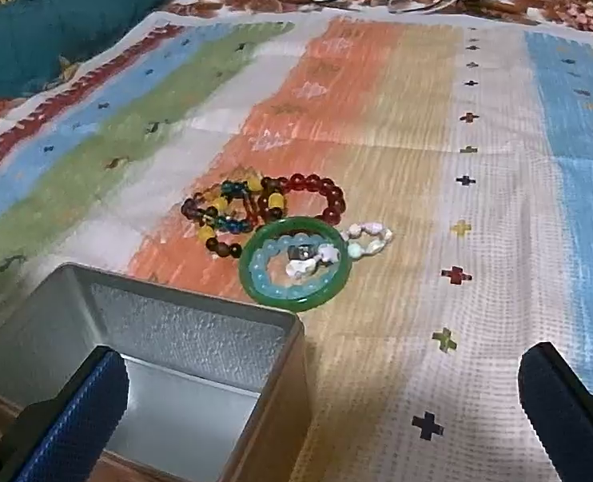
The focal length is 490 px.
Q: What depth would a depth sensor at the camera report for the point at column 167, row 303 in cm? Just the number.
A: 23.6
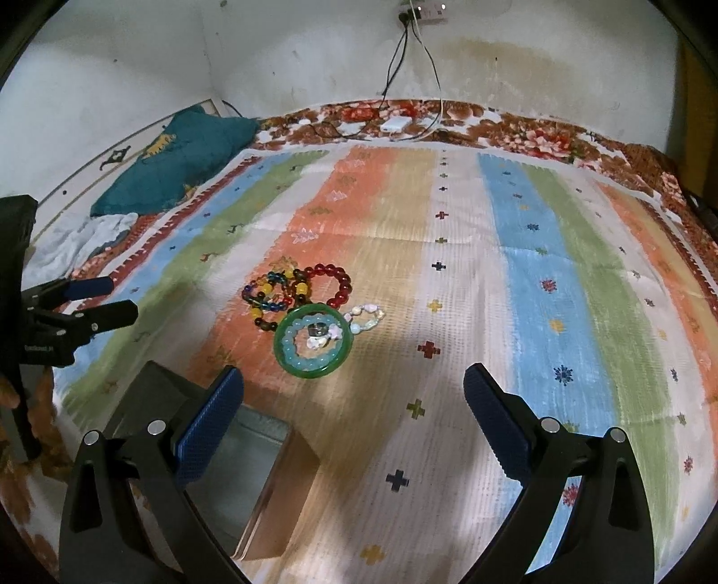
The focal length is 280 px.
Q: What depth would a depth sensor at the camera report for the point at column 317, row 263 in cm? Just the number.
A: 34.2
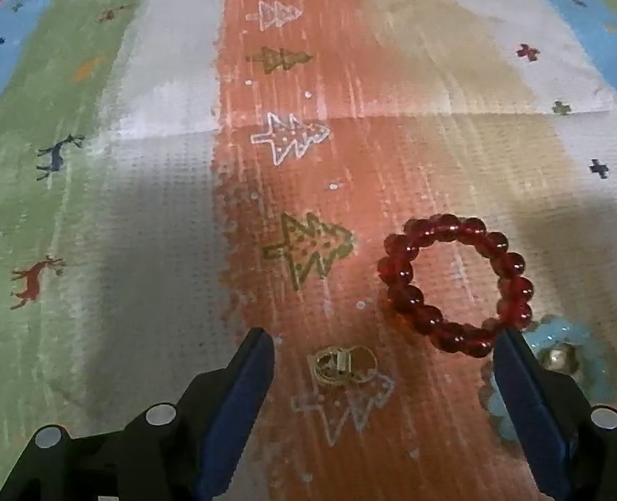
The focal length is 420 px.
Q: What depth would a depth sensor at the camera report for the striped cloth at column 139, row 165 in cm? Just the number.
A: 21.1
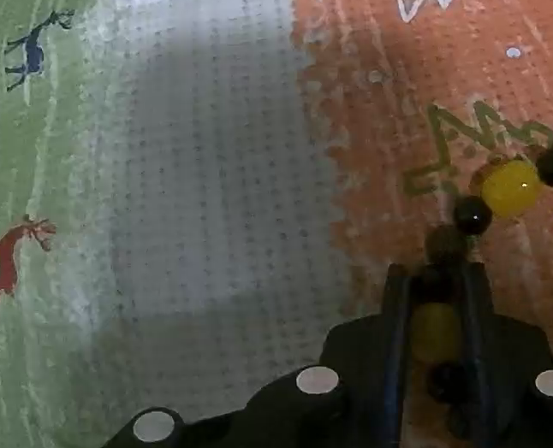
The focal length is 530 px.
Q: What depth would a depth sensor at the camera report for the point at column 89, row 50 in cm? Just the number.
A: 17.0
